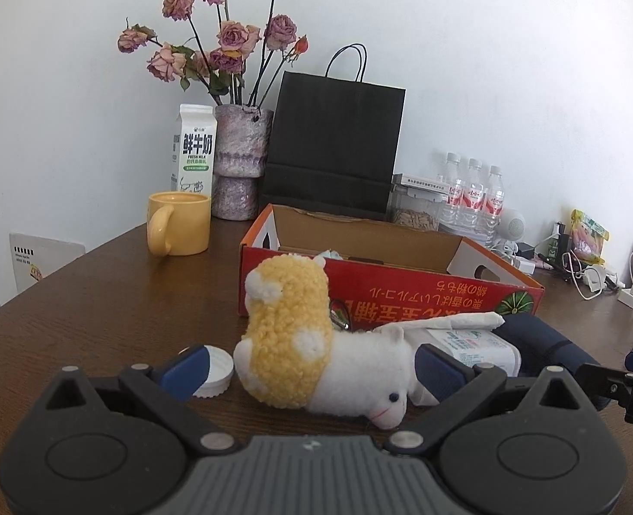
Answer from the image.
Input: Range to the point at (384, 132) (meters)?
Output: 0.601m.
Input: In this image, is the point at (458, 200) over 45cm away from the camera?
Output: Yes.
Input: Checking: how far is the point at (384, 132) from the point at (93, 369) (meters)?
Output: 0.608m.
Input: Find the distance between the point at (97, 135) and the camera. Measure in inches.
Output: 27.3in.
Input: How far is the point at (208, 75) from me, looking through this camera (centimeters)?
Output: 57.5cm.
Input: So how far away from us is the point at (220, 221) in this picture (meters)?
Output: 0.638m.
